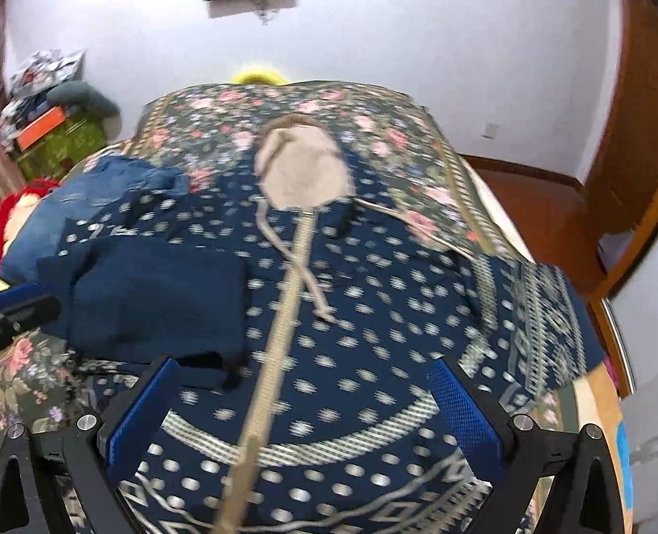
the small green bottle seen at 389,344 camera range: Not in this picture.
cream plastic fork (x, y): No cream plastic fork in view.
pixel of the large navy hooded jacket: 359,323
depth at the floral bedspread seen at 383,119: 554mm.
